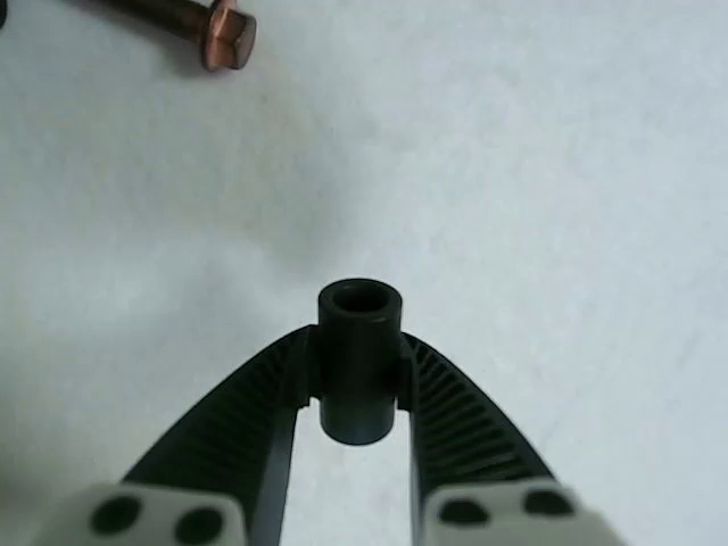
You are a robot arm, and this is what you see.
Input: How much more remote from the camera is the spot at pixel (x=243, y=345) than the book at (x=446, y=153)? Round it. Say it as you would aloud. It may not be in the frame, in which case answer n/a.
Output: n/a
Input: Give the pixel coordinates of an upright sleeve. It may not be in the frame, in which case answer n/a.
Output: (x=361, y=323)
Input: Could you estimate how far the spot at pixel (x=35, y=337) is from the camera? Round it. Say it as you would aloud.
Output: Six inches
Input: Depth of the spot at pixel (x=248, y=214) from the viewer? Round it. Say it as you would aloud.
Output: Six inches
